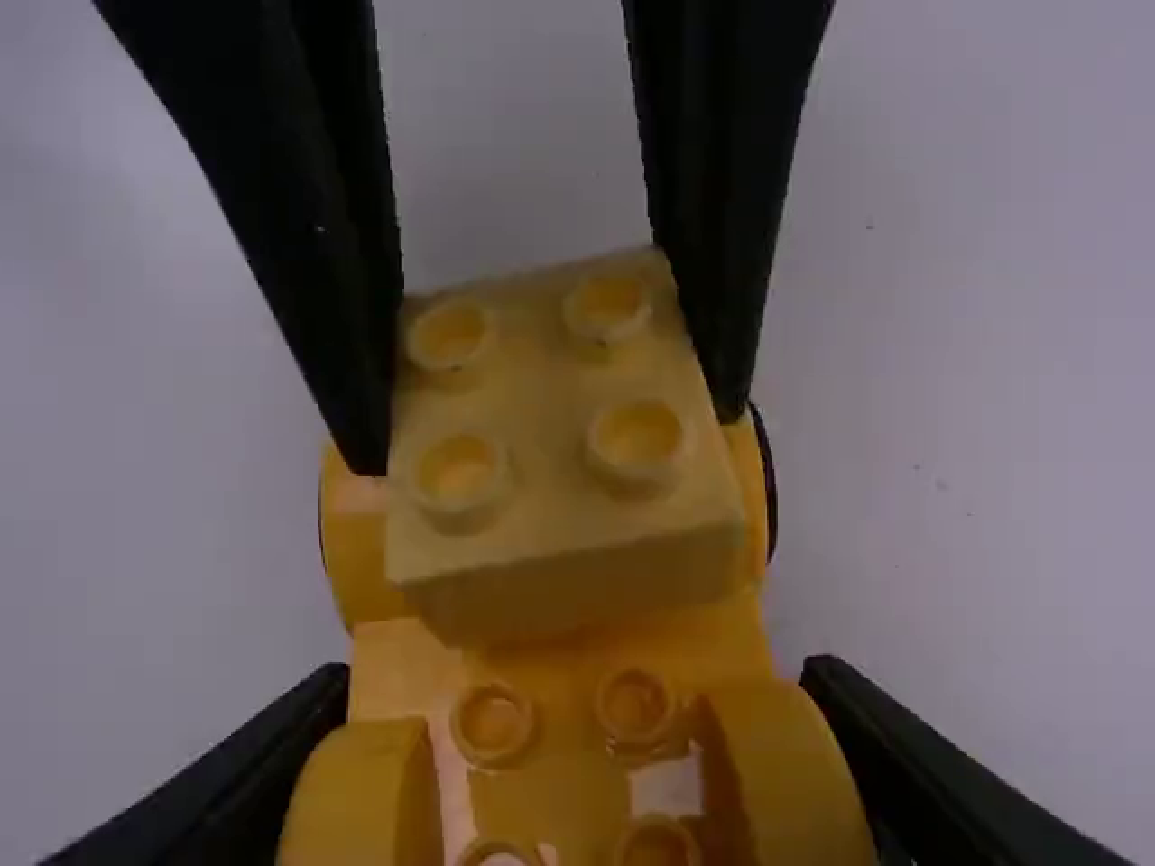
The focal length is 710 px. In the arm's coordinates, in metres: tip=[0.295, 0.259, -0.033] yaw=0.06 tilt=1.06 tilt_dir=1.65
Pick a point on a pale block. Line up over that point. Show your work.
Pale block: at (551, 423)
Spot straight below the gripper: (585, 700)
Gap right in the image ≈ -0.002 m
Gap up in the image ≈ 0.018 m
Image right, in the arm's axes = (cos(yaw), sin(yaw)) = (cos(0.06), sin(0.06)) = (0.998, 0.060)
Image up, in the arm's axes = (-sin(yaw), cos(yaw)) = (-0.060, 0.998)
Move = gap right · image right + gap up · image up = -0.002 · (0.998, 0.060) + 0.018 · (-0.060, 0.998) = (-0.003, 0.018) m
Target = tip + move = (0.295, 0.259) + (-0.003, 0.018) = (0.292, 0.277) m
Length of the move = √((-0.003)² + 0.018²) = 0.018 m
Lined up before moving (within 0.02 m)? 0.018 < 0.02, so yes
